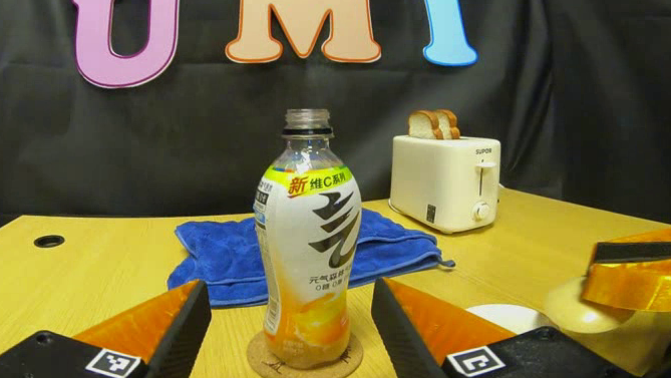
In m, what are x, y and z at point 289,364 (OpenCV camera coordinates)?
(-0.028, 0.148, 0.202)

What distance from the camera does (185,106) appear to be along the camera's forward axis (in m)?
0.549

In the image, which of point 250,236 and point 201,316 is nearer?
point 201,316

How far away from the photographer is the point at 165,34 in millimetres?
495

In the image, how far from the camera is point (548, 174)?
98.2 cm

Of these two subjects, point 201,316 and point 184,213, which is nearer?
point 201,316

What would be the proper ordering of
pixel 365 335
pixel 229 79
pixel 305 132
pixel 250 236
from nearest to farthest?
pixel 305 132 → pixel 365 335 → pixel 250 236 → pixel 229 79

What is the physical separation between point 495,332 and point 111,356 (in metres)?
0.123

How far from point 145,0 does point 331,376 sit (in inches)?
29.46

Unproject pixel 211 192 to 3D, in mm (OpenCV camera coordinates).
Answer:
(-249, 11, 612)

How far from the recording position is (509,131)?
34.78 inches

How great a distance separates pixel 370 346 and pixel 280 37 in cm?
61.0

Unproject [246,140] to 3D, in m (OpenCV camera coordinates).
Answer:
(-0.177, -0.107, 0.612)

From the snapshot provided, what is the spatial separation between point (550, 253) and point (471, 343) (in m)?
0.409

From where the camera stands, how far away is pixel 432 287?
0.339 metres

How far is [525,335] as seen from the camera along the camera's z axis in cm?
8.0

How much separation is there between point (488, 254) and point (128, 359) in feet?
1.469

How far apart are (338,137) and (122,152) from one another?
18.01 inches

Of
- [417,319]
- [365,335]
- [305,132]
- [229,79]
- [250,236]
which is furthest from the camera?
[229,79]

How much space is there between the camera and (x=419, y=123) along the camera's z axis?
0.581m

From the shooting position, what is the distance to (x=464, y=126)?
79.0 centimetres

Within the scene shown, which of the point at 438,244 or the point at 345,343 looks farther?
the point at 438,244

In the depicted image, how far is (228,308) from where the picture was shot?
28.9 cm
